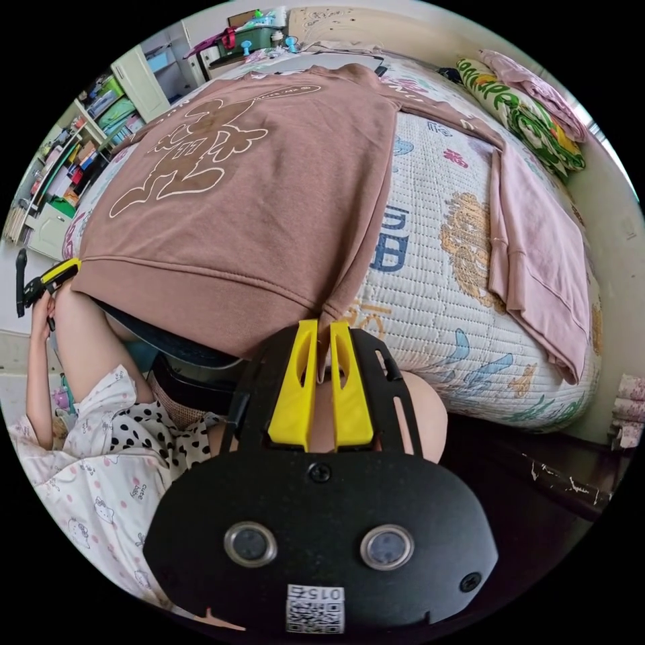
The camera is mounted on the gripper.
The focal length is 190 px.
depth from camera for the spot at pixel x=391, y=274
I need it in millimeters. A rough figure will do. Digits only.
239

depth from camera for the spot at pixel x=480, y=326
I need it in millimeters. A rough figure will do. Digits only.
231

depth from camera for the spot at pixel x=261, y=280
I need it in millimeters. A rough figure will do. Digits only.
214

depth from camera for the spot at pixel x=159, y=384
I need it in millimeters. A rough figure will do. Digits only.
466

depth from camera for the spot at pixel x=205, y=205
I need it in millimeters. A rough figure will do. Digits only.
224

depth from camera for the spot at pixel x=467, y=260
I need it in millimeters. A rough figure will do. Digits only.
238

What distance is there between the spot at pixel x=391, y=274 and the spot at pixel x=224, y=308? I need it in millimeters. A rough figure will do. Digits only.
218

